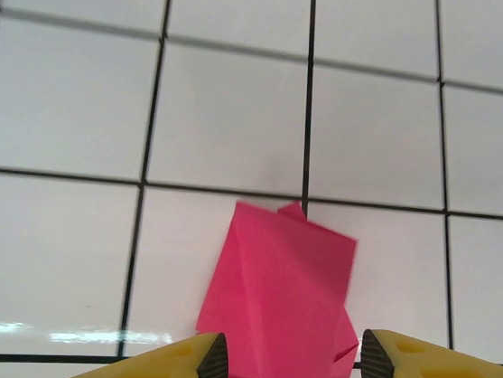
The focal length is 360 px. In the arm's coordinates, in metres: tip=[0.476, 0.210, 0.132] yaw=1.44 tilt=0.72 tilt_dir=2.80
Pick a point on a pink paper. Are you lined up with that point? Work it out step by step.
Pink paper: at (282, 288)
Where the gripper would land if lowered straight down: (257, 325)
Gap right in the image ≈ 0.015 m
Gap up in the image ≈ 0.020 m
Image right, in the arm's axes = (cos(yaw), sin(yaw)) = (cos(1.44), sin(1.44)) = (0.130, 0.991)
Image up, in the arm's axes = (-sin(yaw), cos(yaw)) = (-0.991, 0.130)
Move = gap right × image right + gap up × image up = 0.015 × (0.130, 0.991) + 0.020 × (-0.991, 0.130) = (-0.018, 0.017) m
Goal = tip + move = (0.476, 0.210) + (-0.018, 0.017) = (0.458, 0.227) m
Length of the move = √((-0.018)² + 0.017²) = 0.025 m
Lined up (within 0.02 m)? 0.025 ≥ 0.02, so no
